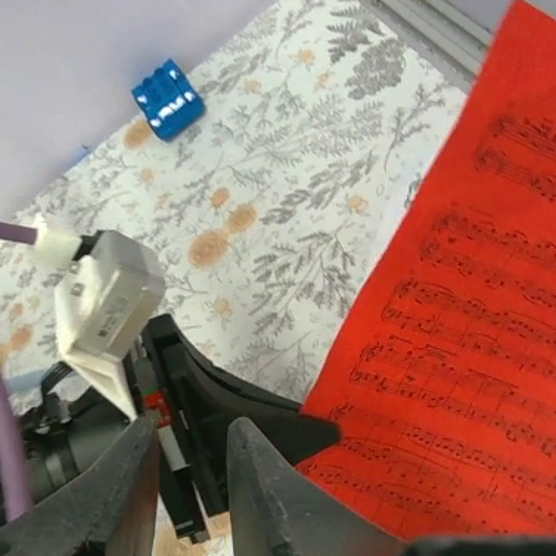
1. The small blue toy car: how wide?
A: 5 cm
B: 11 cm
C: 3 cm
A
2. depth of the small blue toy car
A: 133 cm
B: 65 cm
B
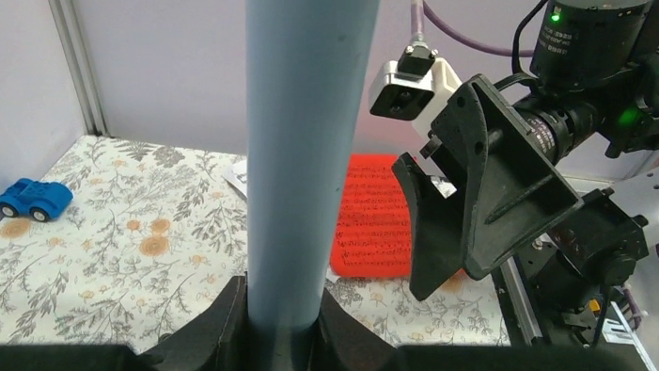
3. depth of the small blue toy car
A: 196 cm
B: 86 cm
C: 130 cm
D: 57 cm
D
